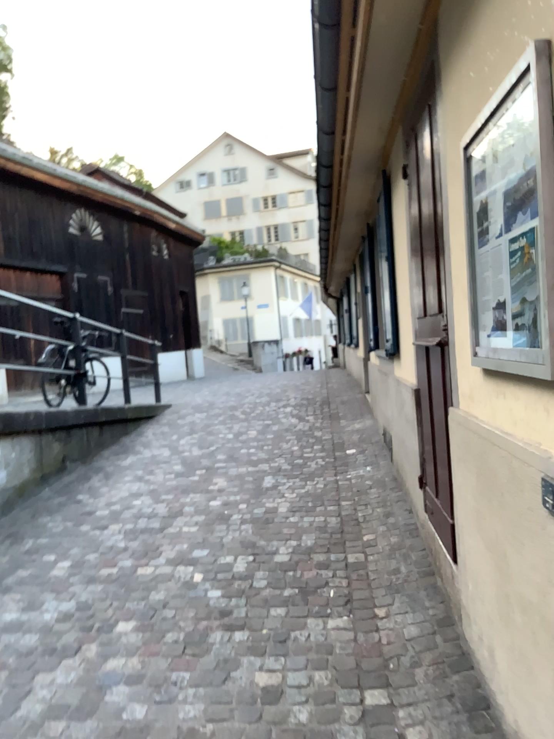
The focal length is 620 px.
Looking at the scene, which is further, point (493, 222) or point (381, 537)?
point (381, 537)

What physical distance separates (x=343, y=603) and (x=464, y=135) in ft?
6.95

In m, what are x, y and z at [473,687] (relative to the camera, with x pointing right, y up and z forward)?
(0.70, -1.15, 2.19)

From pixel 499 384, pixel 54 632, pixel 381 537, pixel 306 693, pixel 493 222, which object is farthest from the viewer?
pixel 381 537

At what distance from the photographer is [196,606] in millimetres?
3016

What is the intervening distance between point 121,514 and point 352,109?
10.1 feet

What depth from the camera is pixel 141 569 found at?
348 cm

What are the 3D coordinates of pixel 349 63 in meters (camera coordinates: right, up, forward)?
(0.34, 1.37, 2.86)

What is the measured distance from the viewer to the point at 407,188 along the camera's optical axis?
10.6 feet

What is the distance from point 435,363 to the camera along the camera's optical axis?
10.7ft

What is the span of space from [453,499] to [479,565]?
43 cm

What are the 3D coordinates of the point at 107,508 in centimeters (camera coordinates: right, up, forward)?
(-125, -108, 459)

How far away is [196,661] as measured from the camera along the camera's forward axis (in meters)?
2.56

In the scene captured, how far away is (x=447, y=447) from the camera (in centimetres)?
290

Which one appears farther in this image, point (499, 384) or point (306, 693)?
point (306, 693)

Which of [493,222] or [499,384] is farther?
[499,384]

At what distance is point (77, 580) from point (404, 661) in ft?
6.08

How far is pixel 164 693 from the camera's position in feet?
7.77

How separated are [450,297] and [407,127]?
1144 millimetres

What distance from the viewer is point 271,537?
3.83 meters

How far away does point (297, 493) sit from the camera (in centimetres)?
470

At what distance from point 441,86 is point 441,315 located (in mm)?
1087

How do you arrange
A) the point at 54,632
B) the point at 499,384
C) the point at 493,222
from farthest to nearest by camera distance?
1. the point at 54,632
2. the point at 499,384
3. the point at 493,222
